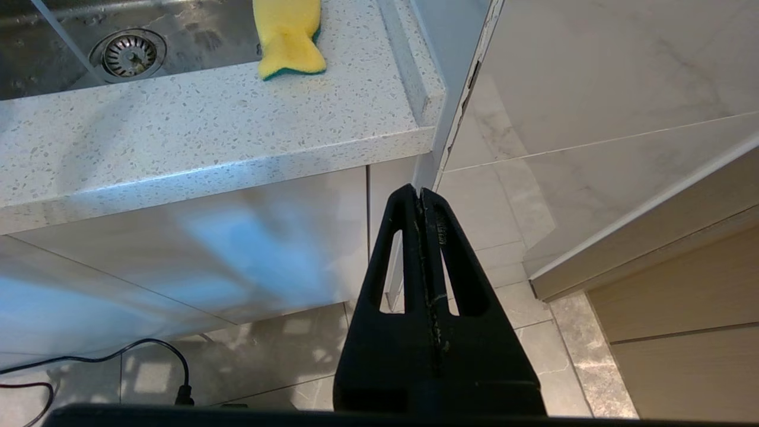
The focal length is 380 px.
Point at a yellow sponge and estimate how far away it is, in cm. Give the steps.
Pixel: (288, 38)
Endpoints: (259, 40), (315, 35)
Size in pixels = sqrt((315 - 259)^2 + (40 - 35)^2) = 56 px
Physical size ≈ 4.8 cm
Depth = focal length * physical size / size in pixels = 380 * 4.8 / 56 = 32.6 cm
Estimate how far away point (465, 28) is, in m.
0.228
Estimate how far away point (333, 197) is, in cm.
42.5
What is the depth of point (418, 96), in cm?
29.5
